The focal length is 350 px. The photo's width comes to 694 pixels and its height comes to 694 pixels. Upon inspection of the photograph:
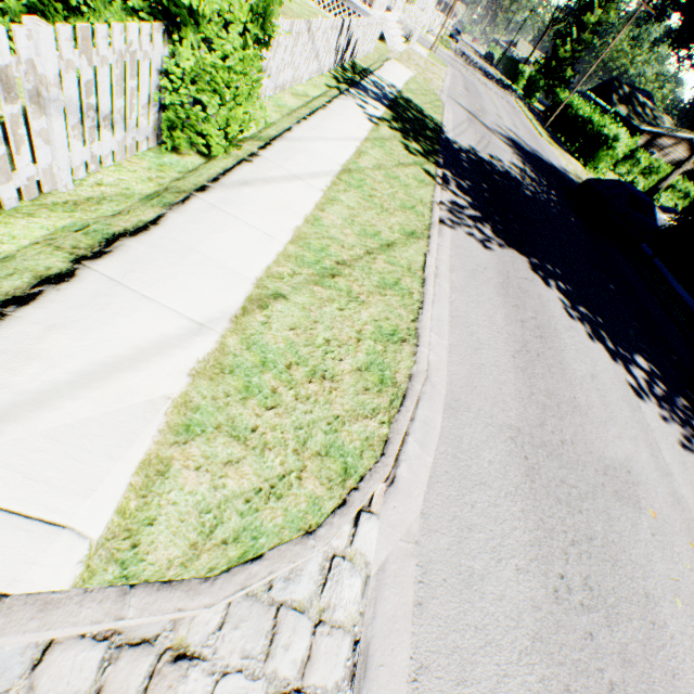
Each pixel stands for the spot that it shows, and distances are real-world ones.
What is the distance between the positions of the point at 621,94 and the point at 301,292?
58186 mm

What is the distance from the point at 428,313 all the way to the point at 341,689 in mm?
3787

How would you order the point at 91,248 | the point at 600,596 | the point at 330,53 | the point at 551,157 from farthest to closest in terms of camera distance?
1. the point at 551,157
2. the point at 330,53
3. the point at 600,596
4. the point at 91,248

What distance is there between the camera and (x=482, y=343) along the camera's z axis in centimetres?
506

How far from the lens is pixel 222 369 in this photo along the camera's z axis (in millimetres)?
2828

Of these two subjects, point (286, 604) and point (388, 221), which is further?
point (388, 221)

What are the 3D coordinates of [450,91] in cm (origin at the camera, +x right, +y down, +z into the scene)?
(587, -1448, 1967)

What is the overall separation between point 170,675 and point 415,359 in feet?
10.4

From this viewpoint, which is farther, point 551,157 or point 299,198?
point 551,157

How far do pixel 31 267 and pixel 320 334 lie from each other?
2358mm

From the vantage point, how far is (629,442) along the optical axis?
5188mm

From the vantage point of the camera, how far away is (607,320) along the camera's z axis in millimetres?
8094

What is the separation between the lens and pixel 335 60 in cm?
1035

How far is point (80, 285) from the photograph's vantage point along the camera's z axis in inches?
107

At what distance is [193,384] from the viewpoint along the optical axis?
264cm

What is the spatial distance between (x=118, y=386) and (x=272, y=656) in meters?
1.93

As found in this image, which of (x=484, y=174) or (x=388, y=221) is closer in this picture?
(x=388, y=221)

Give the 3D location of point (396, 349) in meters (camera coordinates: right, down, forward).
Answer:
(0.56, 0.03, 3.94)

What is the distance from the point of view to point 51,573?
5.68 ft

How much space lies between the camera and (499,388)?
457 cm

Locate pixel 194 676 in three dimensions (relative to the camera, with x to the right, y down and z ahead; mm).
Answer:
(-778, 1680, 1771)

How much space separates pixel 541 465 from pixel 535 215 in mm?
9798

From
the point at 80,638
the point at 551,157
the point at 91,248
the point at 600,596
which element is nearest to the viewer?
the point at 80,638
